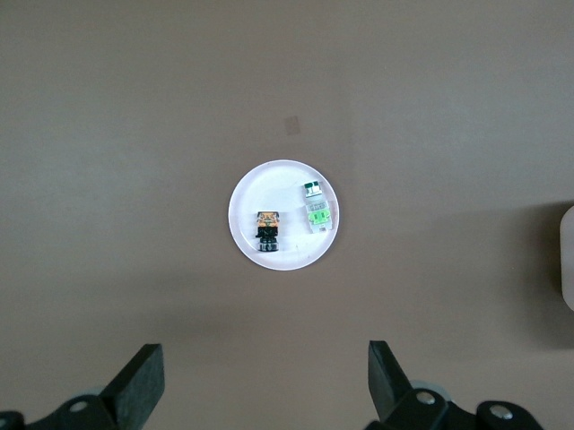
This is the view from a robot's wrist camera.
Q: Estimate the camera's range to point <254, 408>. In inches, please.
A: 24.2
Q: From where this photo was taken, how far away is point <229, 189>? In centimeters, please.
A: 59.5
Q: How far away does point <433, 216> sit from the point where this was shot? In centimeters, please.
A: 58.7
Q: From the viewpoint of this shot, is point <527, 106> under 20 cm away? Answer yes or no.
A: no
